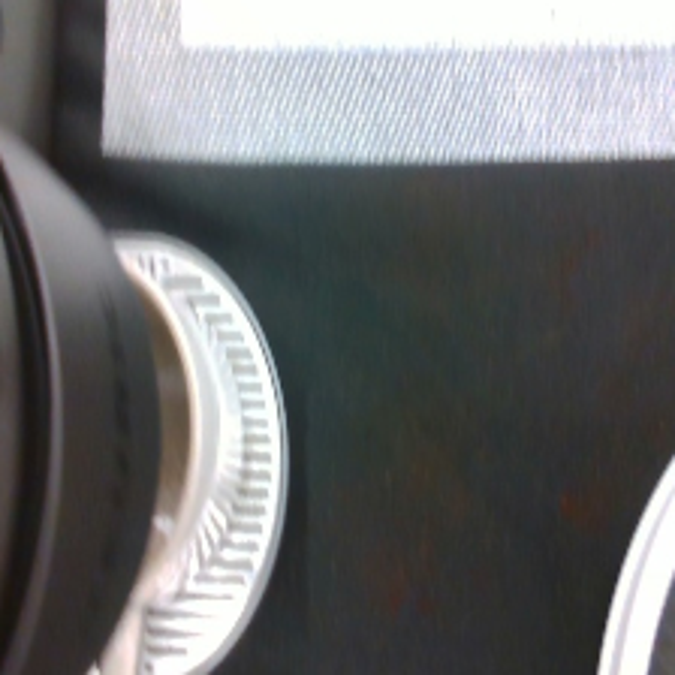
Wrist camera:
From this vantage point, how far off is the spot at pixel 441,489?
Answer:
Approximately 390 millimetres
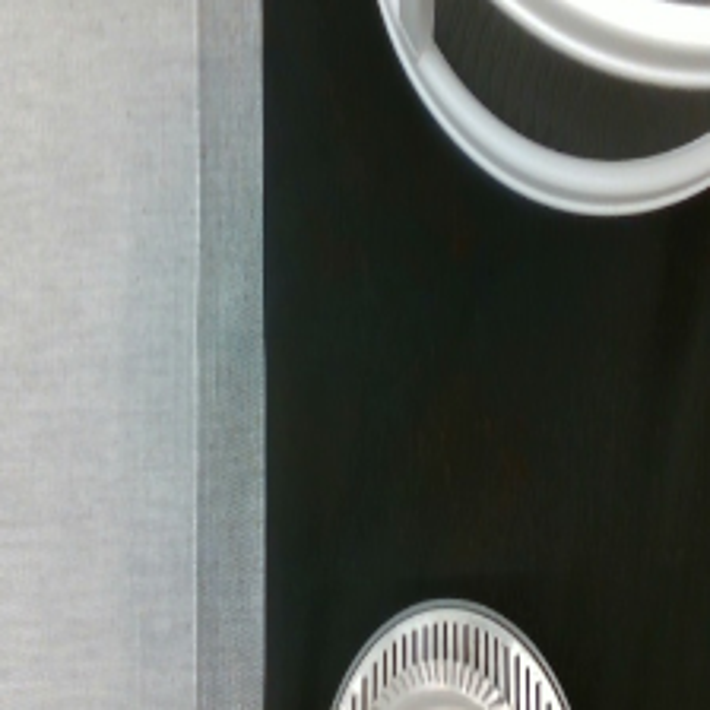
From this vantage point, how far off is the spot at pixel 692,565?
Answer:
Approximately 459 millimetres
